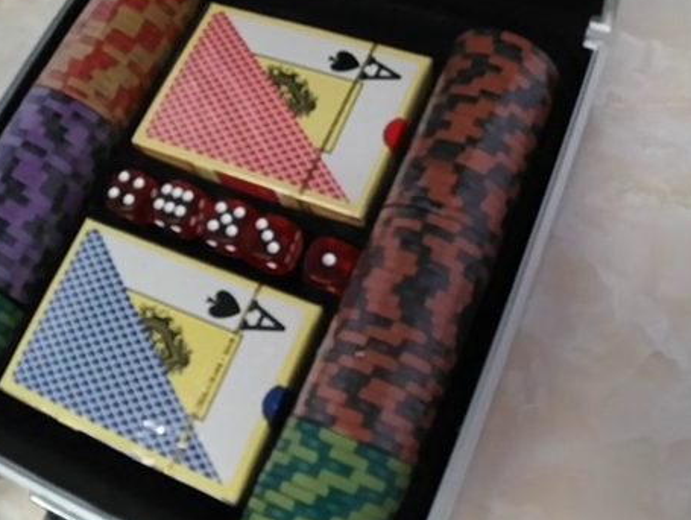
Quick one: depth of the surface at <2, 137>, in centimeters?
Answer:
25.9 cm
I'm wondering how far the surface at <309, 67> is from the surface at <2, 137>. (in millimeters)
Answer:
111 mm
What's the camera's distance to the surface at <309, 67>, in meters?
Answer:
0.270 m
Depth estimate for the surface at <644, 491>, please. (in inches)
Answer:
8.9 in
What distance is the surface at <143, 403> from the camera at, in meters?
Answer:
0.233 m
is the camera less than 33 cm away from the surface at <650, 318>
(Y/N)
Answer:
Y
